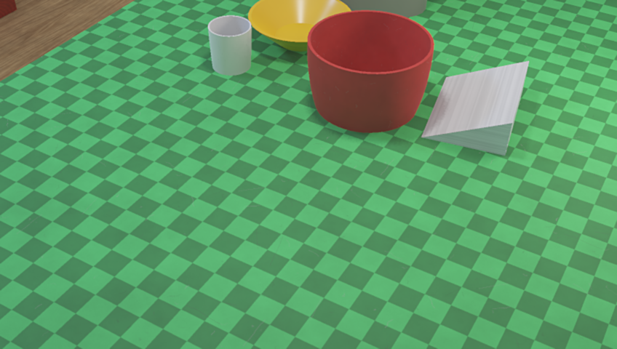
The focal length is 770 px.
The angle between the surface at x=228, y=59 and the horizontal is 88°.
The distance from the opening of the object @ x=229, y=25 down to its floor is 6 cm.
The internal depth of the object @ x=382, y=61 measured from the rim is 9 cm.
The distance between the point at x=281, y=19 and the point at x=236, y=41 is 15 cm.
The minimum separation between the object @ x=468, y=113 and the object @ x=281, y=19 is 16 cm.
